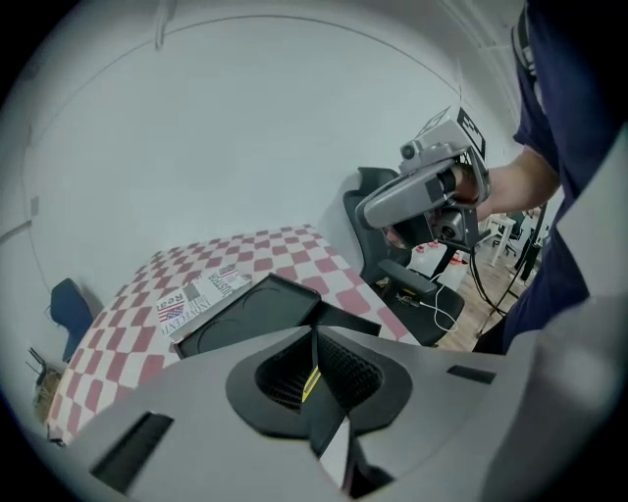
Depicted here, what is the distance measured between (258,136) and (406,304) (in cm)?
116.7

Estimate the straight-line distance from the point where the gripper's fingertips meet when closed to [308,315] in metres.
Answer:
0.157

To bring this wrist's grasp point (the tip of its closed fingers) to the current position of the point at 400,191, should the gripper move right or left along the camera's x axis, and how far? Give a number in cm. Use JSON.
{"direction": "right", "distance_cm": 6.4}

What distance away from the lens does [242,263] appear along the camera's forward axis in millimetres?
534

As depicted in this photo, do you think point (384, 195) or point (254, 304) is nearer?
point (384, 195)

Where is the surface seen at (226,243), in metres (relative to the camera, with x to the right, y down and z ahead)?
(-0.459, -0.042, 0.710)

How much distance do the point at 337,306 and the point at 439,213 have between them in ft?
0.932

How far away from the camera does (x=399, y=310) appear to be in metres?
0.675

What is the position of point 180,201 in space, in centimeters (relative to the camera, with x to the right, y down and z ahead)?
(-72.1, -27.2, 61.6)

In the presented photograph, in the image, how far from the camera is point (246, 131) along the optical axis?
0.579 metres

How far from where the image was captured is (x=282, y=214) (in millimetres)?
835

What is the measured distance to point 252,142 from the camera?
24.15 inches

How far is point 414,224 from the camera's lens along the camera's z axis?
16.5 cm

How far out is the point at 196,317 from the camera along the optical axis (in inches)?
10.60

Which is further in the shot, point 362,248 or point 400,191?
point 362,248

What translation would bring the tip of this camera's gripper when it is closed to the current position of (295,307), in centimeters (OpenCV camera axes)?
(-4.1, 5.1, 15.5)

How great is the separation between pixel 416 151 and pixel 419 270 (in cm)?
118.6

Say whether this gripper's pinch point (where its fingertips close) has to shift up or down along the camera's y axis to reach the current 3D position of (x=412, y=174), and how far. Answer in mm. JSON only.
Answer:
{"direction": "up", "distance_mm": 152}

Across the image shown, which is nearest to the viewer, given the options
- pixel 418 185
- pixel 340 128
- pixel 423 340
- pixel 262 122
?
pixel 418 185

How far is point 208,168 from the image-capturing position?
599 millimetres

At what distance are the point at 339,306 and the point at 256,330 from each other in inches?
7.87

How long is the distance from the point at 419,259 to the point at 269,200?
47.36 inches

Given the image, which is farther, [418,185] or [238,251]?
[238,251]

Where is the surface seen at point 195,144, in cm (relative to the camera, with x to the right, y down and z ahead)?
(-58.7, -53.5, 52.2)

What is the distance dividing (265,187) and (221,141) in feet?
1.094

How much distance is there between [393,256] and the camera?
3.019ft

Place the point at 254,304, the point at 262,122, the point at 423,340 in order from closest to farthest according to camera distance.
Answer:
the point at 254,304 < the point at 423,340 < the point at 262,122
